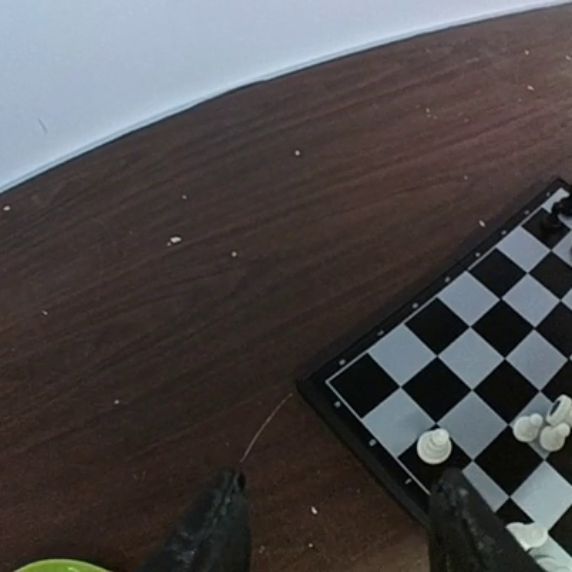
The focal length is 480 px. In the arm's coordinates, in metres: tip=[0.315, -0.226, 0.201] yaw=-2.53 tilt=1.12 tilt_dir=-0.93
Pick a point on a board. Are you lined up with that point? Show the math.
Board: pixel (515, 329)
Going straight down, the gripper lands at: (352, 548)
Offset right in the image ~ 0.110 m
Offset up in the image ~ 0.132 m
Image right, in the arm's axes = (cos(yaw), sin(yaw)) = (cos(-2.53), sin(-2.53)) = (-0.819, -0.574)
Image up, in the arm's axes = (-sin(yaw), cos(yaw)) = (0.574, -0.819)
Move = offset right * image right + offset up * image up = 0.110 * (-0.819, -0.574) + 0.132 * (0.574, -0.819) = (-0.014, -0.171) m
New position = tip + move = (0.315, -0.226) + (-0.014, -0.171) = (0.301, -0.397) m
Length of the move = sqrt((-0.014)**2 + (-0.171)**2) = 0.172 m
Lined up (within 0.02 m)? 0.172 >= 0.02, so no
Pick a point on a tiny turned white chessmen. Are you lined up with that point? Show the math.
Tiny turned white chessmen: pixel (433, 444)
Going straight down, the gripper lands at: (352, 548)
Offset right in the image ~ 0.046 m
Offset up in the image ~ 0.057 m
Image right, in the arm's axes = (cos(yaw), sin(yaw)) = (cos(-2.53), sin(-2.53)) = (-0.819, -0.574)
Image up, in the arm's axes = (-sin(yaw), cos(yaw)) = (0.574, -0.819)
Move = offset right * image right + offset up * image up = 0.046 * (-0.819, -0.574) + 0.057 * (0.574, -0.819) = (-0.005, -0.073) m
New position = tip + move = (0.315, -0.226) + (-0.005, -0.073) = (0.310, -0.299) m
Length of the move = sqrt((-0.005)**2 + (-0.073)**2) = 0.073 m
Lined up (within 0.02 m)? 0.073 >= 0.02, so no
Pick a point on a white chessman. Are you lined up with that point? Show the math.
White chessman: pixel (564, 411)
Going straight down, the gripper lands at: (352, 548)
Offset right in the image ~ 0.125 m
Offset up in the image ~ 0.066 m
Image right, in the arm's axes = (cos(yaw), sin(yaw)) = (cos(-2.53), sin(-2.53)) = (-0.819, -0.574)
Image up, in the arm's axes = (-sin(yaw), cos(yaw)) = (0.574, -0.819)
Move = offset right * image right + offset up * image up = 0.125 * (-0.819, -0.574) + 0.066 * (0.574, -0.819) = (-0.064, -0.126) m
New position = tip + move = (0.315, -0.226) + (-0.064, -0.126) = (0.251, -0.352) m
Length of the move = sqrt((-0.064)**2 + (-0.126)**2) = 0.141 m
Lined up (within 0.02 m)? 0.141 >= 0.02, so no
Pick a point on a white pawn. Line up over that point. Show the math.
White pawn: pixel (528, 426)
Going straight down, the gripper lands at: (352, 548)
Offset right in the image ~ 0.106 m
Offset up in the image ~ 0.065 m
Image right, in the arm's axes = (cos(yaw), sin(yaw)) = (cos(-2.53), sin(-2.53)) = (-0.819, -0.574)
Image up, in the arm's axes = (-sin(yaw), cos(yaw)) = (0.574, -0.819)
Move = offset right * image right + offset up * image up = 0.106 * (-0.819, -0.574) + 0.065 * (0.574, -0.819) = (-0.050, -0.114) m
New position = tip + move = (0.315, -0.226) + (-0.050, -0.114) = (0.265, -0.340) m
Length of the move = sqrt((-0.050)**2 + (-0.114)**2) = 0.124 m
Already lined up (within 0.02 m)? 0.124 >= 0.02, so no
